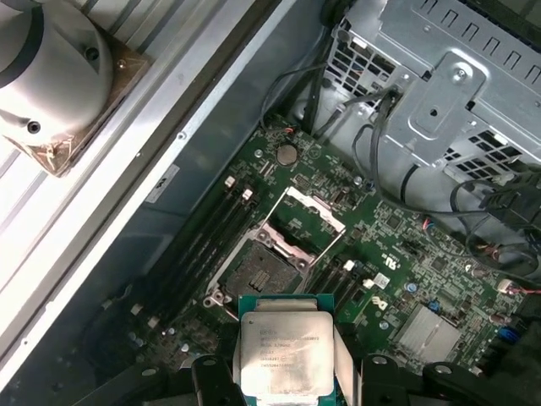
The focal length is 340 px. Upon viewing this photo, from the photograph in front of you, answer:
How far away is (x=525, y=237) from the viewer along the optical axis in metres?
0.271

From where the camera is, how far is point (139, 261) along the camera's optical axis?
0.298 m

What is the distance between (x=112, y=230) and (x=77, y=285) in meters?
0.035

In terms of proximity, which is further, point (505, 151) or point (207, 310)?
point (207, 310)

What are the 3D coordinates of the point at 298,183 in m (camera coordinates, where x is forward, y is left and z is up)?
(0.330, -0.030, 0.022)

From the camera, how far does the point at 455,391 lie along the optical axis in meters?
0.097

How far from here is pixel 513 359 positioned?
0.931ft

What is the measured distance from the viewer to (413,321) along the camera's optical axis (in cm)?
30.9

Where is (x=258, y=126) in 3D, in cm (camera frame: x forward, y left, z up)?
(33.4, 1.0, 8.0)

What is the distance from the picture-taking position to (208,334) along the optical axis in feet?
1.045

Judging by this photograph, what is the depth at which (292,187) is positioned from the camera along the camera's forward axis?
0.327 metres

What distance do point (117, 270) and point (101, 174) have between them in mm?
146

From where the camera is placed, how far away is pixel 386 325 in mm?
317

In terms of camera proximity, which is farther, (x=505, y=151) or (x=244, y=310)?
(x=505, y=151)

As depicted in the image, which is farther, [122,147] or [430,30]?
[122,147]

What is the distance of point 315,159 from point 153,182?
188 millimetres

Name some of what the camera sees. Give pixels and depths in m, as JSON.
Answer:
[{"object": "held cpu", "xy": [288, 359], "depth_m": 0.153}]

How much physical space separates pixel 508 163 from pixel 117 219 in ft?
0.948
